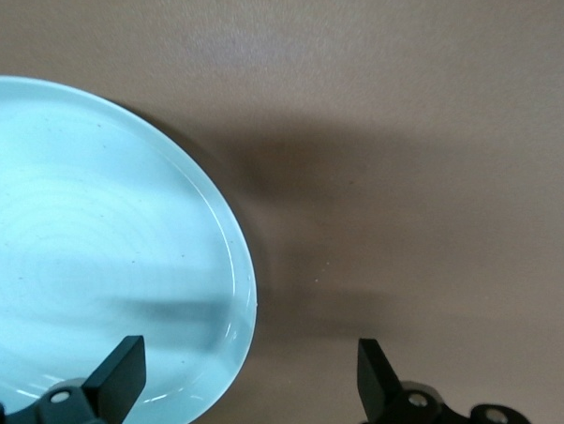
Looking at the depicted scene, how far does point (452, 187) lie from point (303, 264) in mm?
77

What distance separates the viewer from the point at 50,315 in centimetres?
18.1

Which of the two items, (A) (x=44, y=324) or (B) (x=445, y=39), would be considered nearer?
(B) (x=445, y=39)

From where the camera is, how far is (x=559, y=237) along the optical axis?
0.173 metres

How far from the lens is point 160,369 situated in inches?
7.46

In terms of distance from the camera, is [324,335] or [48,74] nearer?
[48,74]

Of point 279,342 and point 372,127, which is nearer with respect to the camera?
point 372,127

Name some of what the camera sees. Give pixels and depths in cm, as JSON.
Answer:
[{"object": "plate", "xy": [89, 261], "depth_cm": 17.3}]

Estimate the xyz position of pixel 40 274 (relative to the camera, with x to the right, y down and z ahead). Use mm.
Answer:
(-118, 30, 174)

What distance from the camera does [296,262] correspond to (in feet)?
0.575

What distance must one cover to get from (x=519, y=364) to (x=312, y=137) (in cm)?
16.6

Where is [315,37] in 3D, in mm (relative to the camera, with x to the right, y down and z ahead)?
(13, -70, 147)

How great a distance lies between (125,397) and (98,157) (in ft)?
0.323

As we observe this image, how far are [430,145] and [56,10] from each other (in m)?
0.164

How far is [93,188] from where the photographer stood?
16.2cm

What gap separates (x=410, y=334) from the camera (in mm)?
187

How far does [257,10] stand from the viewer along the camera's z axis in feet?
0.471

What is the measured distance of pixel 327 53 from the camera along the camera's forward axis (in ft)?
0.487
